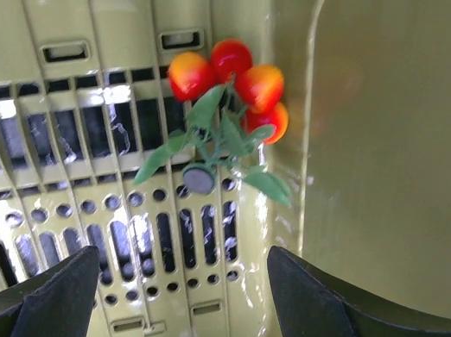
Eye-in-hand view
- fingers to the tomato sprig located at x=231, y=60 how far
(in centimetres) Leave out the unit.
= 10.8
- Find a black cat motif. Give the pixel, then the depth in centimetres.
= No black cat motif in this image.
